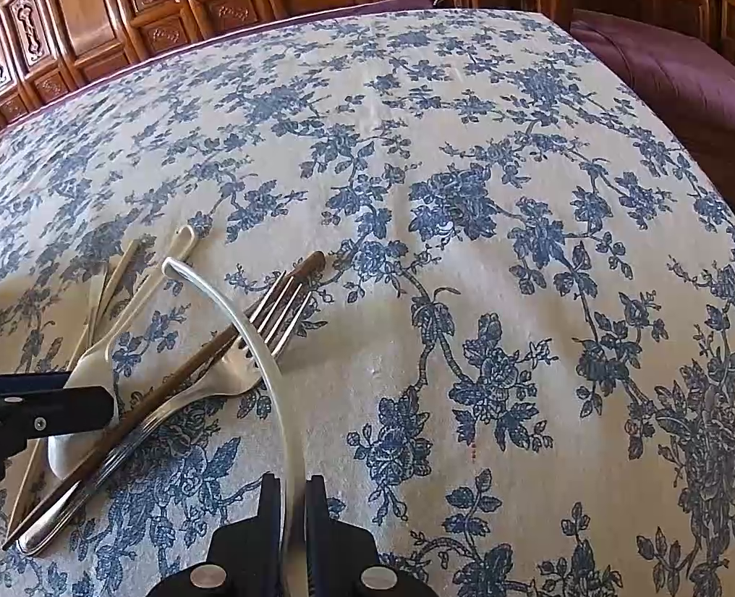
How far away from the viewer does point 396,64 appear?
38.3 centimetres

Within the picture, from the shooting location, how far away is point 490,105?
0.308 meters

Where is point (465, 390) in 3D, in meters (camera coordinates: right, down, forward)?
(0.038, 0.033, 0.164)

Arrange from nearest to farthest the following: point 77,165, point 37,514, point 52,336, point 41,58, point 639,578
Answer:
point 639,578
point 37,514
point 52,336
point 77,165
point 41,58

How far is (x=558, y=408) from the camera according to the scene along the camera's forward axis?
0.505 feet

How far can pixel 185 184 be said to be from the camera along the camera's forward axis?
0.957 ft

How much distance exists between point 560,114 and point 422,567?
0.310 metres

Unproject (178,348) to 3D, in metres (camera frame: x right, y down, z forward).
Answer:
(-0.088, 0.022, 0.195)

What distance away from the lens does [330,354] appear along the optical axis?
182mm

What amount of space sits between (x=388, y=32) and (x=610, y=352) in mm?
451

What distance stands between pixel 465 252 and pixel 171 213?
0.187 meters

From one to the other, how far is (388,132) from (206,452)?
0.770 feet

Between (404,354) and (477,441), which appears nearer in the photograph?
(477,441)

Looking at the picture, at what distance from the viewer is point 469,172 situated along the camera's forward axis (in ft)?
0.830

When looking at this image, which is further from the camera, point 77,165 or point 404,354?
point 77,165

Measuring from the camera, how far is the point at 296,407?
16.7 cm

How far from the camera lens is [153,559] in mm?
130

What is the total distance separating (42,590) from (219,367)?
0.430ft

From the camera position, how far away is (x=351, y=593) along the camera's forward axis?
6.9 centimetres

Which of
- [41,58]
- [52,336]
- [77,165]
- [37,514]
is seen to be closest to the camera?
[37,514]

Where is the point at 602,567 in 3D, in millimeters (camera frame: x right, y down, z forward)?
(84, 83, 114)

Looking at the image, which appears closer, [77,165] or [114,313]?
[114,313]

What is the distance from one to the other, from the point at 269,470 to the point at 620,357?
14.9 cm
